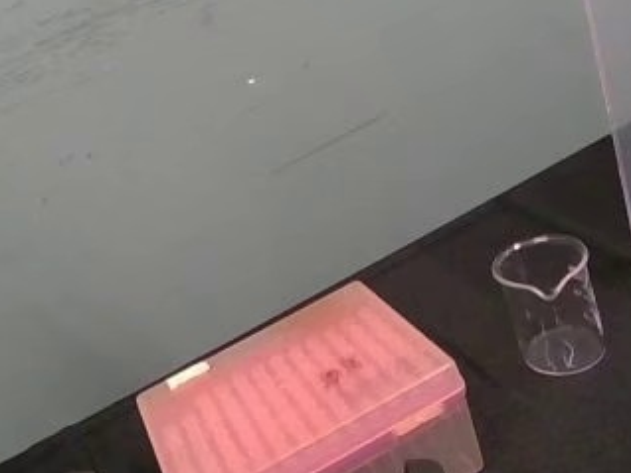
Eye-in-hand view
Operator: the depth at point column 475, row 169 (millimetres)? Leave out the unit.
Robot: 781
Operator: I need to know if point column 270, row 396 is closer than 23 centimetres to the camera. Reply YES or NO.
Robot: NO.
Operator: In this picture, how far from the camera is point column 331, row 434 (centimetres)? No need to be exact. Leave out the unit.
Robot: 29
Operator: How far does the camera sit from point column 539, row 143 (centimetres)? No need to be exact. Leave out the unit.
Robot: 80
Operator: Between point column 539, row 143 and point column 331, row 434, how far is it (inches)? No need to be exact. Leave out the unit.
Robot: 23
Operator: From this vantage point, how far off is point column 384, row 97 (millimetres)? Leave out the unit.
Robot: 714
